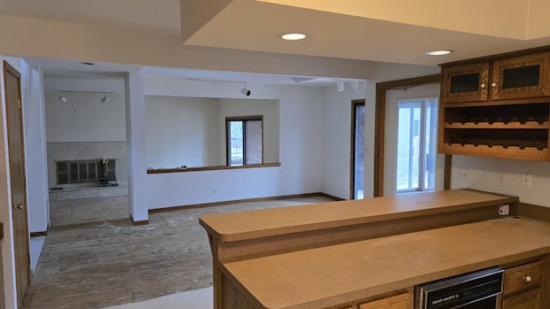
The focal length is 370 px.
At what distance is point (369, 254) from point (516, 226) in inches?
51.3

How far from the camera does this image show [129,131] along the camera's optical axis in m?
5.78

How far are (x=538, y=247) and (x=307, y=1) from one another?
1929 millimetres

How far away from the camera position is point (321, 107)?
784cm

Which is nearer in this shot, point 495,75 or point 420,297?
point 420,297

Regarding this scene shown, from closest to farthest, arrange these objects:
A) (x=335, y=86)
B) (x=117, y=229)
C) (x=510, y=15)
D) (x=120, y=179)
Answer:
(x=510, y=15) → (x=117, y=229) → (x=335, y=86) → (x=120, y=179)

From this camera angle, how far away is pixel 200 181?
277 inches

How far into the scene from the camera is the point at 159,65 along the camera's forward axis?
3.44 metres

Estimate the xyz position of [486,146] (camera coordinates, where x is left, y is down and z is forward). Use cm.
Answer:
(-158, -6, 275)

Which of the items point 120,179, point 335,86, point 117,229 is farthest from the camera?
point 120,179

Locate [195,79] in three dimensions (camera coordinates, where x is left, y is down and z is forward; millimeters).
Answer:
(1461, -1387, 6828)

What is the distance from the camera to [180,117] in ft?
32.5

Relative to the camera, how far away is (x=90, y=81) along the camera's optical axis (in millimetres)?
6418

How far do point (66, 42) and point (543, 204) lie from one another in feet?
12.9

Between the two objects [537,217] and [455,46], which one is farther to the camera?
[537,217]

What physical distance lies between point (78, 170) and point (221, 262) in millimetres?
7732

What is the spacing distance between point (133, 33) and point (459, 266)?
3109 mm

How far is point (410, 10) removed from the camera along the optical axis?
172cm

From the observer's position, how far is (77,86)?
721 cm

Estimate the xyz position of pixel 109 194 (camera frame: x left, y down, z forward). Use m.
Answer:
(3.71, 0.90, 8.33)

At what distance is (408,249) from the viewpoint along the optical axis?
2.09 meters

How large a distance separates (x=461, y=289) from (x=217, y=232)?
1.26m
